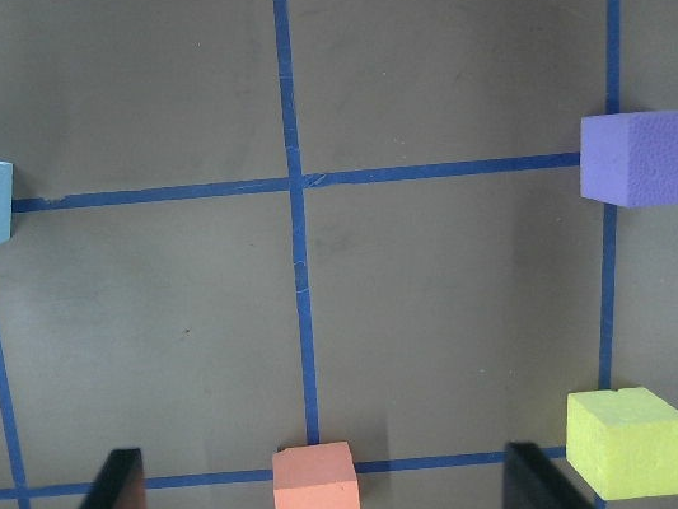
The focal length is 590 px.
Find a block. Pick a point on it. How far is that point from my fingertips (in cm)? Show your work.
Where the fingertips would meet: at (319, 458), depth ≈ 16.0 cm
Block: at (625, 430), depth ≈ 41.8 cm
Ahead = object depth - fingertip depth = 41.8 - 16.0 = 25.8 cm
Right of the fingertips ≈ 23.6 cm
Down from the fingertips ≈ 7.4 cm
Total distance = √(ahead² + right² + down²) = √(25.8² + 23.6² + 7.4²) = 35.7 cm
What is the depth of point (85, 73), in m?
0.428
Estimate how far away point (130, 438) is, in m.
0.481
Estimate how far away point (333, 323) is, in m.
0.464
